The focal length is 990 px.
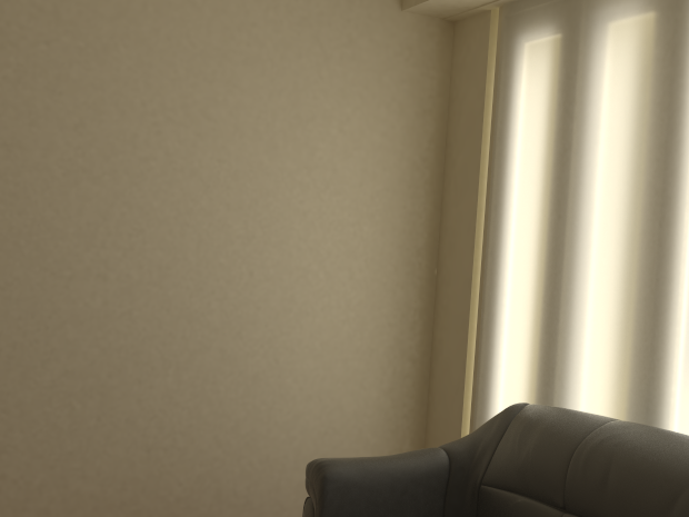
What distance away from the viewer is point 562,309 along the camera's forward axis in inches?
156

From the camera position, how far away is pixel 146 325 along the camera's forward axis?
4404 millimetres

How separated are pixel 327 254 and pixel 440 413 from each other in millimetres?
974

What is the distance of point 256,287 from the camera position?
15.1 feet

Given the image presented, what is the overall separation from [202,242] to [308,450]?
1129 millimetres

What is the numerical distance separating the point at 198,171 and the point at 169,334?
0.74m

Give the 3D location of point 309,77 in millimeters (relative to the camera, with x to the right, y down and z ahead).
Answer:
(-164, -855, 4661)

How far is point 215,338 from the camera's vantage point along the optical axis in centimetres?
453

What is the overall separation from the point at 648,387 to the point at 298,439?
1.84 meters

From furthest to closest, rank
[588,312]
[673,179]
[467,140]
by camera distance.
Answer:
1. [467,140]
2. [588,312]
3. [673,179]

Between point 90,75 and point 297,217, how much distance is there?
1.12m

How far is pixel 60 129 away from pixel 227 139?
729 mm

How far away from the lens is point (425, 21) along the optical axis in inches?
193

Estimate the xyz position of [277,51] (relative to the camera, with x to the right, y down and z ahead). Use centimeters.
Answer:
(-31, -96, 459)

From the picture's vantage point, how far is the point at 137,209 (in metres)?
4.37

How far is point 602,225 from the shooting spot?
377cm

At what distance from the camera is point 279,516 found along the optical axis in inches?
185

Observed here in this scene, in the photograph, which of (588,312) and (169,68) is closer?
(588,312)

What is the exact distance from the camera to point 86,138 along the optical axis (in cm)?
426

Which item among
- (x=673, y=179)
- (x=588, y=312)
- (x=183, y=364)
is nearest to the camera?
(x=673, y=179)

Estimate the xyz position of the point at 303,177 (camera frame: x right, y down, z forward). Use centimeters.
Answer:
(-19, -38, 467)

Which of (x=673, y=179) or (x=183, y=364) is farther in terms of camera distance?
(x=183, y=364)

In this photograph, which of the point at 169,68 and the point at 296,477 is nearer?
the point at 169,68
